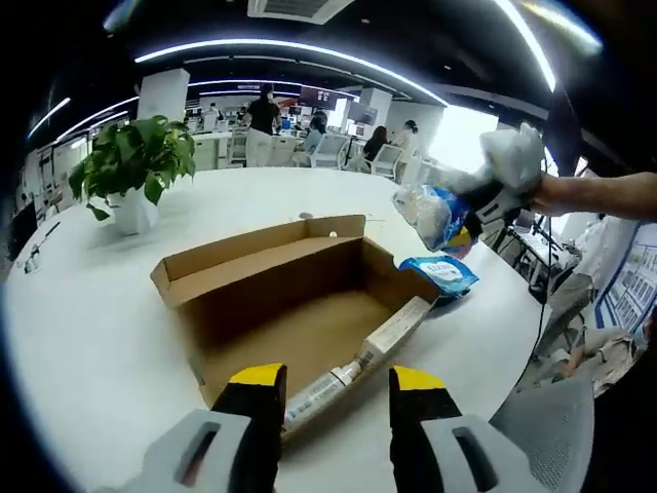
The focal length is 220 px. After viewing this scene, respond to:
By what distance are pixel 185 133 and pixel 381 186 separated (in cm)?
87.3

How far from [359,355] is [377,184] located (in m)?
0.963

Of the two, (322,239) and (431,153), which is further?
(431,153)

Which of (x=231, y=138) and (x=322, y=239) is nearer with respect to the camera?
(x=322, y=239)

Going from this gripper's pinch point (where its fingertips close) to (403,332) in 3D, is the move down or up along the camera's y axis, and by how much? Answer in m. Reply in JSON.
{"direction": "down", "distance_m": 0.024}

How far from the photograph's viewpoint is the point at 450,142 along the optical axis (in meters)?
3.708

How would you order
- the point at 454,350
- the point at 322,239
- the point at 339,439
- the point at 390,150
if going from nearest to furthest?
1. the point at 339,439
2. the point at 454,350
3. the point at 322,239
4. the point at 390,150

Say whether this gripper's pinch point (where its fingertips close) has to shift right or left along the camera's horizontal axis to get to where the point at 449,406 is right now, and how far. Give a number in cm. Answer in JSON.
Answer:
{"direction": "right", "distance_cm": 4.7}

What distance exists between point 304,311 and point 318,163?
256.9 centimetres

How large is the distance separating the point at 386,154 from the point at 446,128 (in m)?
2.543

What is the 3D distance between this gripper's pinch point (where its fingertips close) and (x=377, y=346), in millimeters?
103

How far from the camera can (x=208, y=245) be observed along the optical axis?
1.015 ft

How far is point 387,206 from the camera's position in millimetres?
761

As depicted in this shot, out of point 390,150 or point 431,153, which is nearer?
point 390,150

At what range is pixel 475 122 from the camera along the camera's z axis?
10.108 ft

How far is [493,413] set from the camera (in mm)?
205

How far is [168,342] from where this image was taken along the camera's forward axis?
21.1 cm

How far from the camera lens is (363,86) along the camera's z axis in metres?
4.207

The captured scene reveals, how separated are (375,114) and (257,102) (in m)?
2.006

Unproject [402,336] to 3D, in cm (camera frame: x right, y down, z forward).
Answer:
(7.3, 7.8, 22.8)

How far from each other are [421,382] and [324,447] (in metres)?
0.165

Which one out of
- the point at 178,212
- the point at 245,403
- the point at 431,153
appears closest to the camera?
the point at 245,403

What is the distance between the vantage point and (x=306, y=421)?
0.167m

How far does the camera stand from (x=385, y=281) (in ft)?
1.091

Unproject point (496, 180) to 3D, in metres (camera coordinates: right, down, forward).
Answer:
(0.202, -0.112, 0.206)

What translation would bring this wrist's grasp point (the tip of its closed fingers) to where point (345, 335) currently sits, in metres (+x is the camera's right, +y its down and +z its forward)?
(0.012, 0.043, 0.163)

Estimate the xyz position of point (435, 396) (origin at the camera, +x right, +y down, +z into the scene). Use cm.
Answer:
(4.1, 5.4, 7.2)
